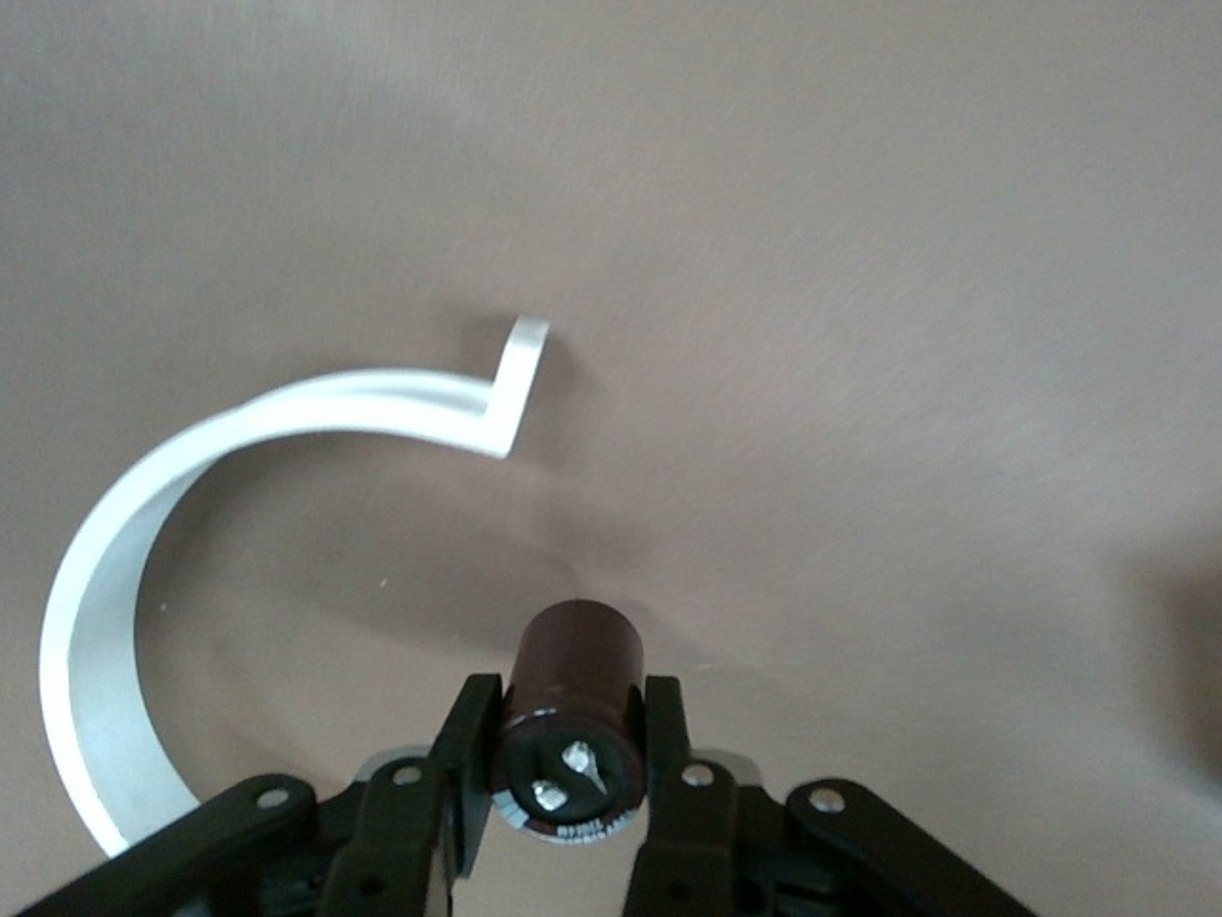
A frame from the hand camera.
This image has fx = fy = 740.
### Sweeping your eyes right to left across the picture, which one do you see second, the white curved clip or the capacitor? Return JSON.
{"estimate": "the white curved clip"}

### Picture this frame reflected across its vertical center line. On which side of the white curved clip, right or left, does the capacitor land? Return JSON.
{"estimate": "left"}

